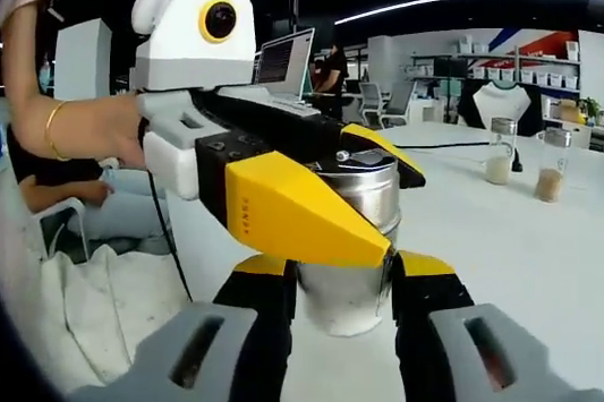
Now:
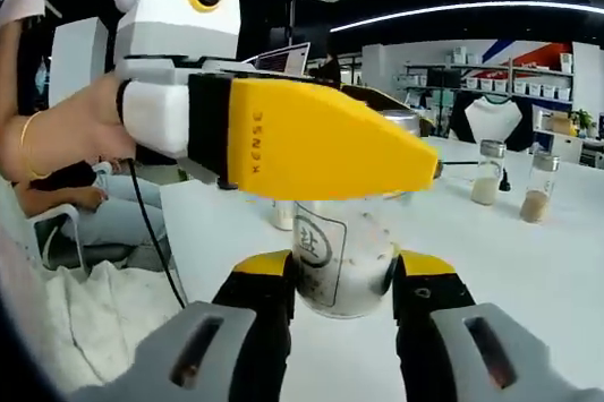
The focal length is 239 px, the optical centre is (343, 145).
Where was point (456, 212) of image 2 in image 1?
[468, 191]
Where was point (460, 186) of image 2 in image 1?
[471, 167]
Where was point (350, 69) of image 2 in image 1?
[357, 61]
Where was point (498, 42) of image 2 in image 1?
[503, 31]
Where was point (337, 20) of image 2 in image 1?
[341, 12]
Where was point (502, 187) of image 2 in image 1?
[514, 168]
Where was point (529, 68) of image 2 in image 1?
[536, 57]
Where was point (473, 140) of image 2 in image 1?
[482, 126]
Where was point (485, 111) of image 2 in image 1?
[494, 97]
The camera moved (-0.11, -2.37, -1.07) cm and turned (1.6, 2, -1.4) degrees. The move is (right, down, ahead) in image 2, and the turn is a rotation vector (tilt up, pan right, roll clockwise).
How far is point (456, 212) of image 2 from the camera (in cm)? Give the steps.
In image 1: (468, 191)
Lens distortion: too large to triangulate
Depth ≈ 37.5 cm
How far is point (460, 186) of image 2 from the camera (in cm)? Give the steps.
In image 1: (471, 167)
Lens distortion: too large to triangulate
Depth ≈ 49.9 cm
